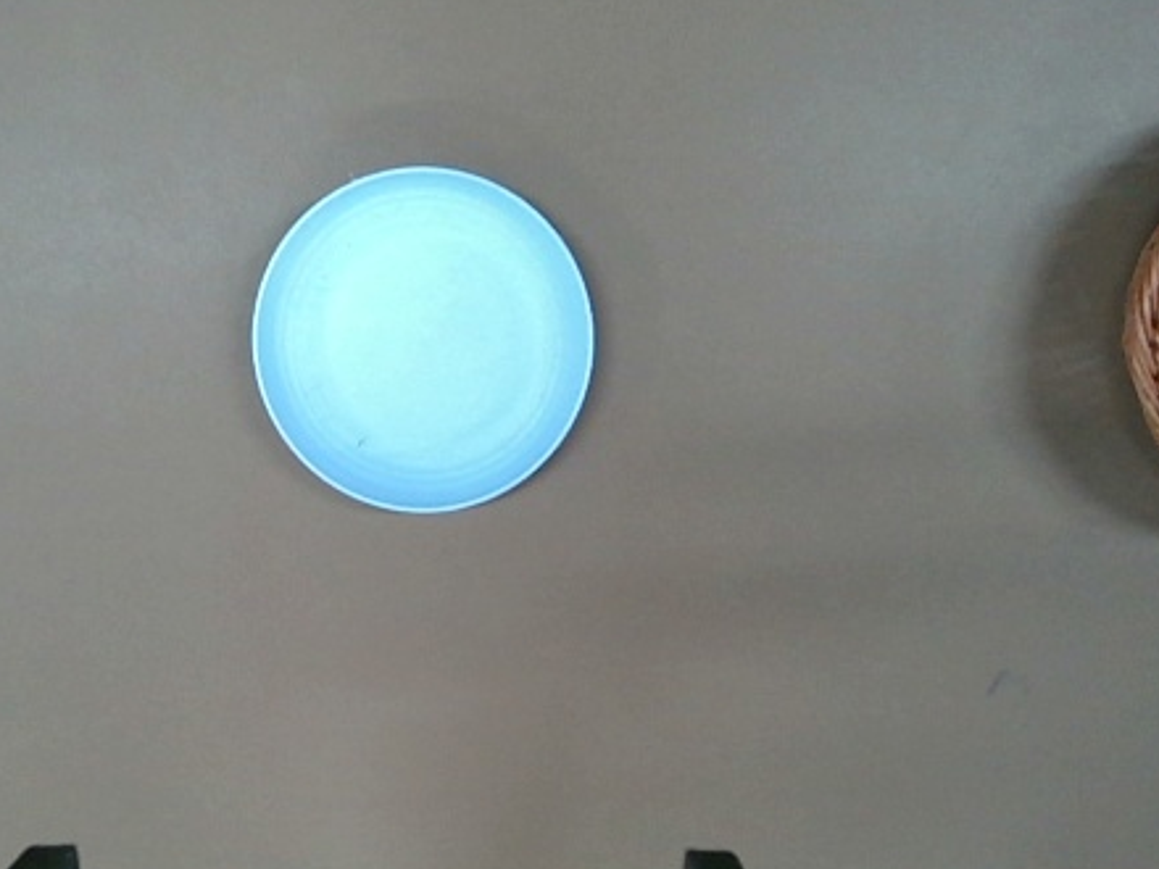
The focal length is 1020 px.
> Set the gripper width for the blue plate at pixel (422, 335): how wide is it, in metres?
About 0.198 metres, judging by the image.
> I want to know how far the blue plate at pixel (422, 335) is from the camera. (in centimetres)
I'd estimate 61.5 centimetres.
